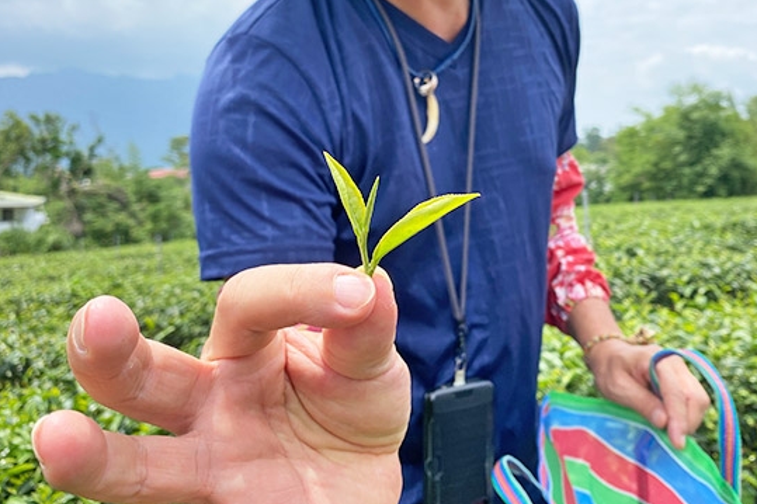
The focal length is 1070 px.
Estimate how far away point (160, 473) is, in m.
0.677
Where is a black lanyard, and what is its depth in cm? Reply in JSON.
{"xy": [427, 170], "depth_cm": 94.6}
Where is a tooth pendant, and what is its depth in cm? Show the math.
Pixel: (431, 103)
Edges: (427, 73), (431, 139)
Span in pixels = sqrt((431 - 427)^2 + (139 - 73)^2) = 66 px
Actual span: about 6.0 cm
Depth = focal length * actual span / span in pixels = 1070 * 6.0 / 66 = 97.3 cm
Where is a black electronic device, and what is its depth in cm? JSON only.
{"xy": [458, 465], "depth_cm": 98.4}
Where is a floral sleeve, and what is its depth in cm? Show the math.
Pixel: (569, 250)
Edges: (566, 153), (566, 330)
Span in pixels = 330 - 153 = 177 px
Actual span: about 19.5 cm
Depth = focal length * actual span / span in pixels = 1070 * 19.5 / 177 = 117.9 cm
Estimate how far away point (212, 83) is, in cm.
91.2
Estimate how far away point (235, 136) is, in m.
0.886
